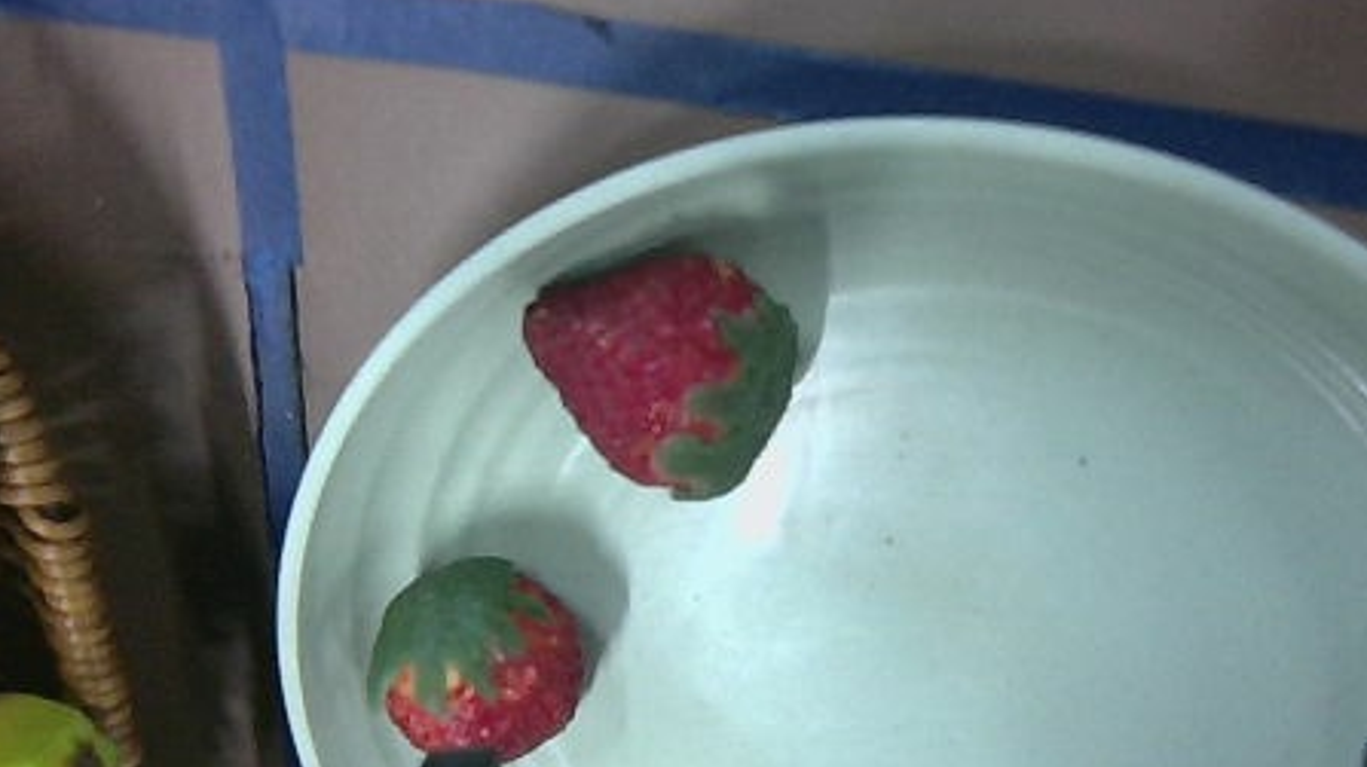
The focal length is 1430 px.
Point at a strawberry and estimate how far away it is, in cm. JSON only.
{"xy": [668, 352], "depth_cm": 17.7}
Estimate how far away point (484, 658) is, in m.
0.209
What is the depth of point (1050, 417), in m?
0.197
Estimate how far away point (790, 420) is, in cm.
20.3
